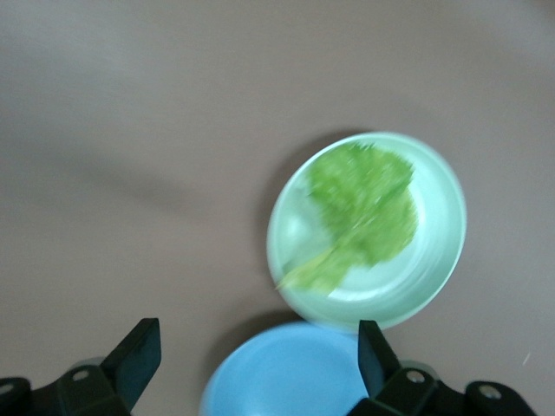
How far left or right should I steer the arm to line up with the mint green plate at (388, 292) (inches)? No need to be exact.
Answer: 5in to the right.
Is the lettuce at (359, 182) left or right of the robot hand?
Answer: Right.
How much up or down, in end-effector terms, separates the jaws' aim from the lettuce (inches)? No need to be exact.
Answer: 3in up.
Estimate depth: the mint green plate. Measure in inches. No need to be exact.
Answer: 14in.
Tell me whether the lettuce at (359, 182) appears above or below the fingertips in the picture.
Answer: Above.
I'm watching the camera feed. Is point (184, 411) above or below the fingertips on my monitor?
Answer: Below.
